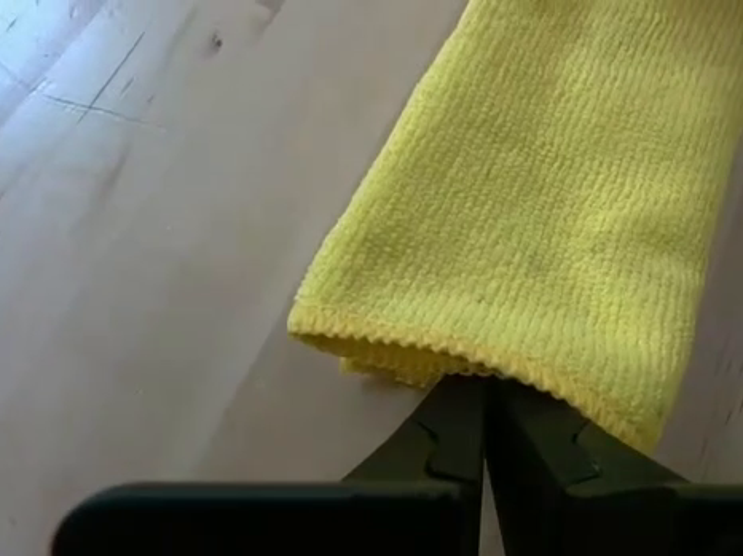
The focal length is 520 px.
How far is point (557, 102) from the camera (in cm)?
11.4
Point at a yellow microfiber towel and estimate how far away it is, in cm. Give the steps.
Pixel: (509, 265)
Endpoints: (391, 136), (714, 226)
Span in the image = √((714 − 391)² + (226 − 136)²) = 335 px
Real span ≈ 7.1 cm
Depth = focal length × real span ÷ span in the image = 520 × 7.1 ÷ 335 = 11.0 cm
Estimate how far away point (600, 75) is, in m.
0.116
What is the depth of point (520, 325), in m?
0.095
